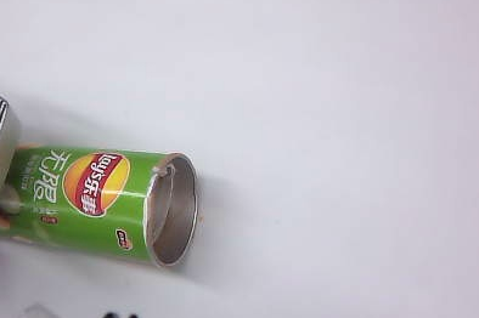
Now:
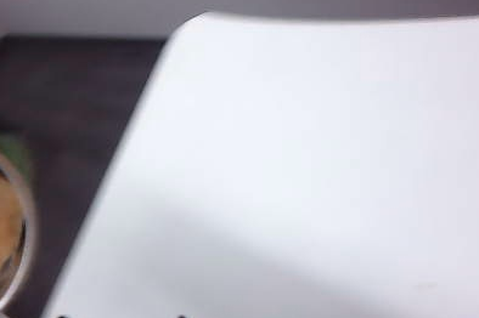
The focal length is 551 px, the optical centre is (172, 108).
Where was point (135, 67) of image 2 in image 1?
out of view
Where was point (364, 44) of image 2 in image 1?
out of view
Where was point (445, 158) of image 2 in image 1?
[244, 96]
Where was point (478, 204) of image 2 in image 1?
[269, 142]
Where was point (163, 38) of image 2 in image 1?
out of view
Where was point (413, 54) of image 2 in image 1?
out of view
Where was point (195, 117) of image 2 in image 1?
out of view
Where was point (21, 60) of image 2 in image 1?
out of view
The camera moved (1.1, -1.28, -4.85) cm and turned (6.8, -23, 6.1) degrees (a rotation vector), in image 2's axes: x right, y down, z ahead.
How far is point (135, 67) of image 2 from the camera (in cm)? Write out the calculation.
Match in image 1: out of view, so can't triangulate
Depth by eye: about 223.6 cm
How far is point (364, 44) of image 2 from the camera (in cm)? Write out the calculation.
Match in image 1: out of view, so can't triangulate
Depth by eye: about 50.0 cm
